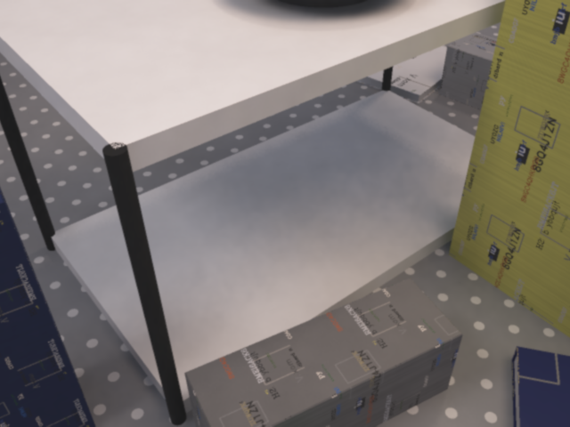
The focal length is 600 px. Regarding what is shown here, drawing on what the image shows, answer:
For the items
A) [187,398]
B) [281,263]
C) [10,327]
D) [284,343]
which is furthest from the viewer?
[281,263]

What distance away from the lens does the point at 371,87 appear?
0.866m

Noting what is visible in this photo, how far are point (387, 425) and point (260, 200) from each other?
10.86 inches

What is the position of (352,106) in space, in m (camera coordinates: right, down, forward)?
(0.089, -0.141, 0.792)

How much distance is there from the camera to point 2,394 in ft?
1.304

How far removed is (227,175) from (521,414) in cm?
38.8

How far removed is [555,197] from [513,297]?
0.405 feet

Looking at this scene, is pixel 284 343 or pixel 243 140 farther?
pixel 243 140

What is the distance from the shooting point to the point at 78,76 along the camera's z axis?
1.206ft

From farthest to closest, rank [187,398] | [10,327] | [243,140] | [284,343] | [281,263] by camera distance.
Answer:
[243,140] → [281,263] → [187,398] → [284,343] → [10,327]

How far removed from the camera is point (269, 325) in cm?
51.6

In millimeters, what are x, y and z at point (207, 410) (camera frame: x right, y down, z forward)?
(-50, 128, 394)

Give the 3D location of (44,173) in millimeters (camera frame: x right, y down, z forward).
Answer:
(-280, -46, 715)

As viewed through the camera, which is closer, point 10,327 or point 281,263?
point 10,327

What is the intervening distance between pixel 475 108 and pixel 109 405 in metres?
0.602

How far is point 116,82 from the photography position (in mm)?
361

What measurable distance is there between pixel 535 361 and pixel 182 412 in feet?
0.924

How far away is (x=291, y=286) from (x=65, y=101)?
274mm

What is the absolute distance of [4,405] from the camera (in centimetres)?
40.4

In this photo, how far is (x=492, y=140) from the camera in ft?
1.628

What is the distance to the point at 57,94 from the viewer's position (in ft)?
1.162

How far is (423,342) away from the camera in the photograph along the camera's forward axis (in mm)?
433
